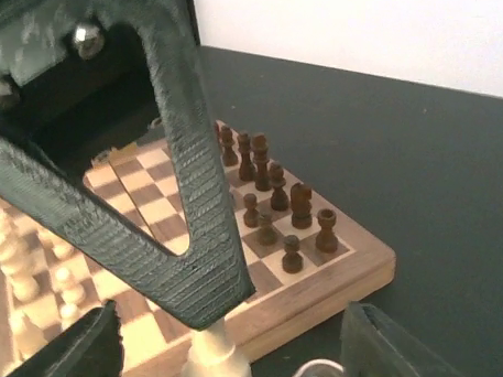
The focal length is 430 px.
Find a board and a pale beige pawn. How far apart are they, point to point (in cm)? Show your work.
Board: pixel (138, 183), depth ~ 43.3 cm
Pale beige pawn: pixel (72, 290), depth ~ 30.9 cm
Gap across the image ~ 7.9 cm
Depth gap = 43.3 - 30.9 = 12.4 cm
Distance = sqrt(gap across the image**2 + depth gap**2) = sqrt(7.9**2 + 12.4**2) = 14.7 cm
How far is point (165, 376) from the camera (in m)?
0.253
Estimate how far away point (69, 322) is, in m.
0.298
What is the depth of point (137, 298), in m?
0.307
